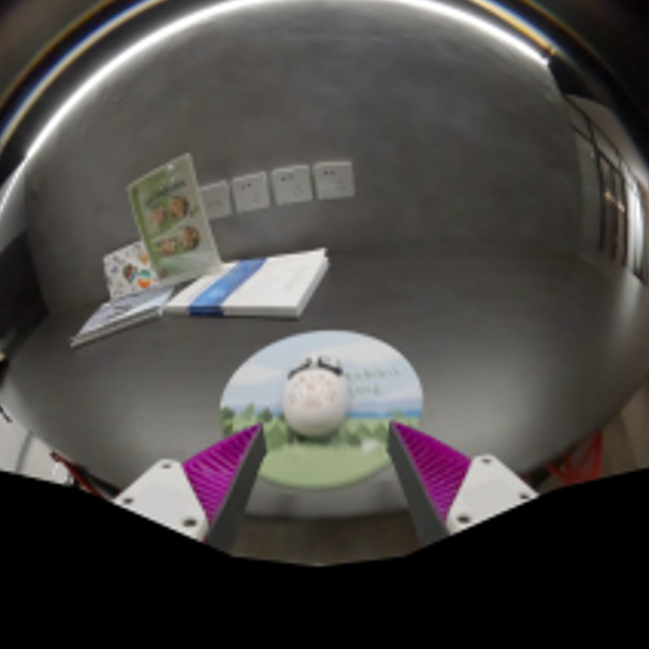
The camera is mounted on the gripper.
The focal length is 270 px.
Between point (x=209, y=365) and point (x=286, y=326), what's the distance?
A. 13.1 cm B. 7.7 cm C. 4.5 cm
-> A
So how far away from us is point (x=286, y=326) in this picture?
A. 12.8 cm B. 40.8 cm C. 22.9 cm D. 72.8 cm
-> B
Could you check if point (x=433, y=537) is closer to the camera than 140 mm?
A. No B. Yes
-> B
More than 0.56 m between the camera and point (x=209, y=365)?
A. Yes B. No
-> B
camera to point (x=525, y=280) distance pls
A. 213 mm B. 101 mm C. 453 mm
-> C
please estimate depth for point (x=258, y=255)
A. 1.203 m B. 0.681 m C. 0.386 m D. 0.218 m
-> B
